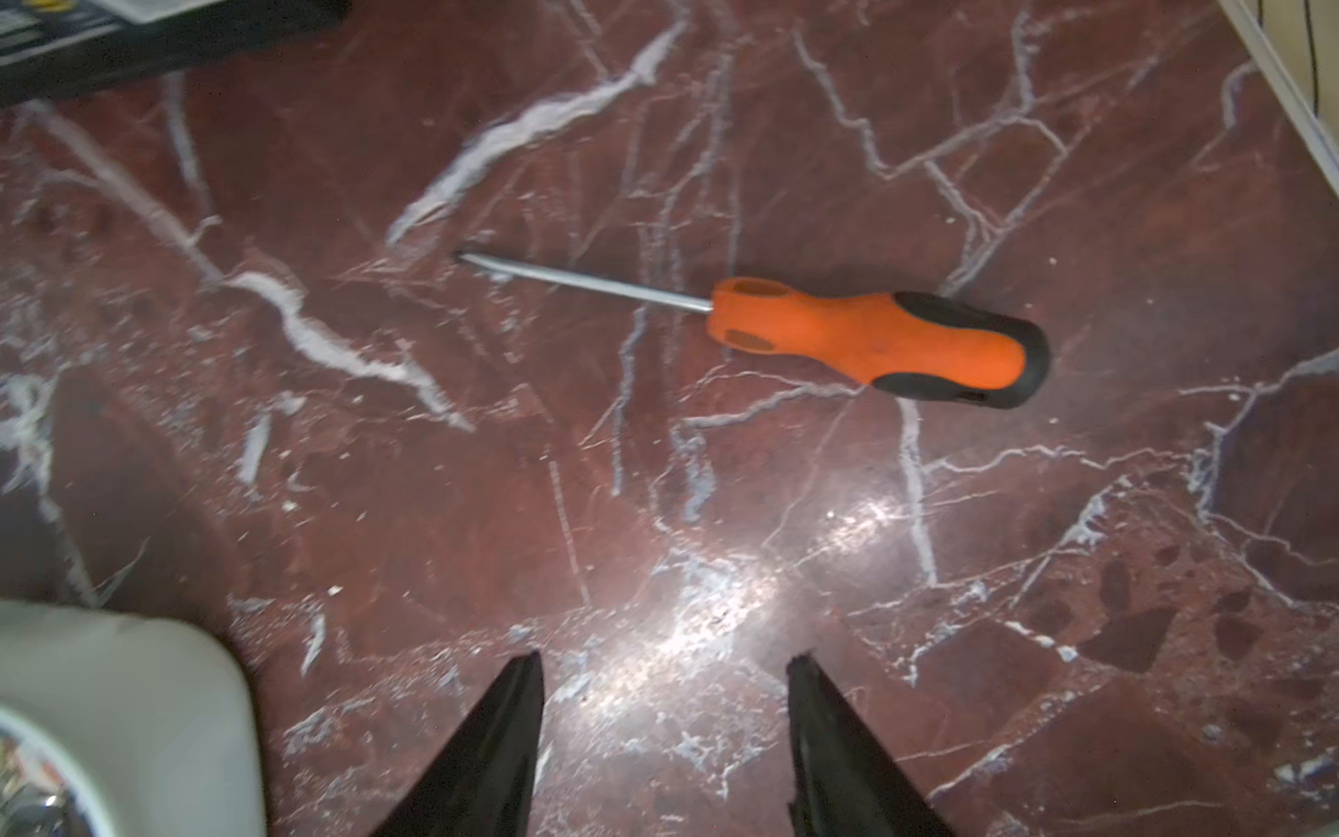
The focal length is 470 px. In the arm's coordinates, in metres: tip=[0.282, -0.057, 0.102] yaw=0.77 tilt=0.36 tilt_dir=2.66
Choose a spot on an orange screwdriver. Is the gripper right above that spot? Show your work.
Orange screwdriver: pixel (913, 344)
Going straight down, the gripper lands at: (687, 519)
Offset right in the picture ≈ 0.067 m
Offset up in the picture ≈ 0.063 m
Picture right, in the arm's axes = (cos(yaw), sin(yaw)) = (cos(0.77), sin(0.77)) = (0.718, 0.696)
Picture up, in the arm's axes = (-sin(yaw), cos(yaw)) = (-0.696, 0.718)
Move = offset right × picture right + offset up × picture up = 0.067 × (0.718, 0.696) + 0.063 × (-0.696, 0.718) = (0.004, 0.092) m
Goal = tip + move = (0.282, -0.057) + (0.004, 0.092) = (0.286, 0.035) m
Distance to move = √(0.004² + 0.092²) = 0.092 m
Lined up (within 0.02 m)? 0.092 ≥ 0.02, so no
